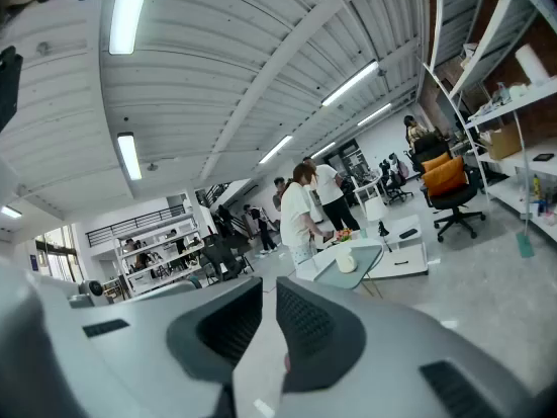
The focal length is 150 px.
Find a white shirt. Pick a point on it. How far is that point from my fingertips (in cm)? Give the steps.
Where the fingertips would meet: pixel (257, 272), depth ≈ 10.7 cm
White shirt: pixel (295, 203), depth ≈ 150.8 cm
Ahead = object depth − fingertip depth = 150.8 − 10.7 = 140.1 cm
Right of the fingertips ≈ 29.3 cm
Down from the fingertips ≈ -2.1 cm
Straight-line distance = √(ahead² + right² + down²) = √(140.1² + 29.3² + (-2.1)²) = 143.1 cm
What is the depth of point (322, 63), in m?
1.95
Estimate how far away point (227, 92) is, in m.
1.97
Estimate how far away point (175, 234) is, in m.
3.12
